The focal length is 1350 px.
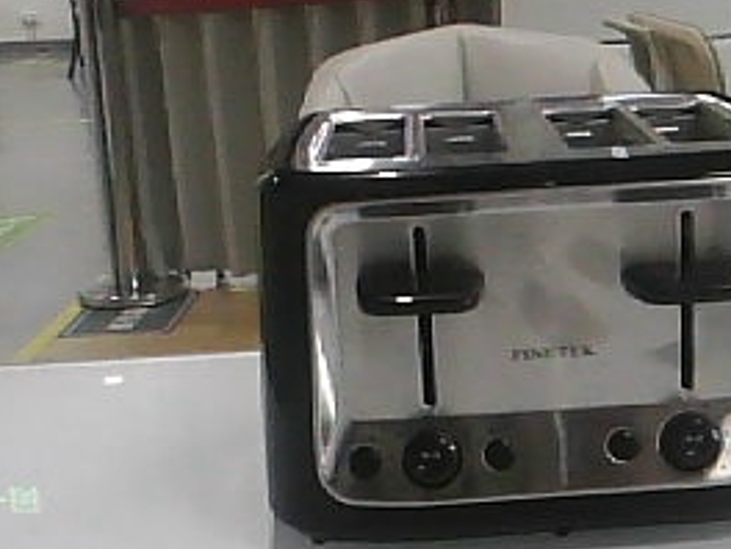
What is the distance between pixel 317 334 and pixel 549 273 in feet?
0.341

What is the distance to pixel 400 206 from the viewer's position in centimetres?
57.8

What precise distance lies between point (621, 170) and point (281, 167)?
5.82 inches

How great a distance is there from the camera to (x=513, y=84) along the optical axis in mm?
1573

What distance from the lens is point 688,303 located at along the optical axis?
1.884 ft

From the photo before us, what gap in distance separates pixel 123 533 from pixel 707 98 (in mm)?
381

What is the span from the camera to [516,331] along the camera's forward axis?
23.27 inches

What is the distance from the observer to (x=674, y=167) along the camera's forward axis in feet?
1.889

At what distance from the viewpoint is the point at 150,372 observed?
0.923 meters

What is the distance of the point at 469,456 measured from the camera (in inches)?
23.56

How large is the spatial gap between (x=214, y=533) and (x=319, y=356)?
0.417 feet

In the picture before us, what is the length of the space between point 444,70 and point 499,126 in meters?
0.952

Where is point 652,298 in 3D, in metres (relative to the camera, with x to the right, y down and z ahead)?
(0.122, 0.010, 0.573)

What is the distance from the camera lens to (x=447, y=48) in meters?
1.648

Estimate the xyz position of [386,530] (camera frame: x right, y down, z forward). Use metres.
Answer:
(0.009, 0.115, 0.608)

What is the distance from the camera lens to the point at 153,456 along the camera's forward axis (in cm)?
77.6

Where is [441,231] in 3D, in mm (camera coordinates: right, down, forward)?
(32, -18, 580)

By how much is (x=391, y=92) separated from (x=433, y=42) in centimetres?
9.0
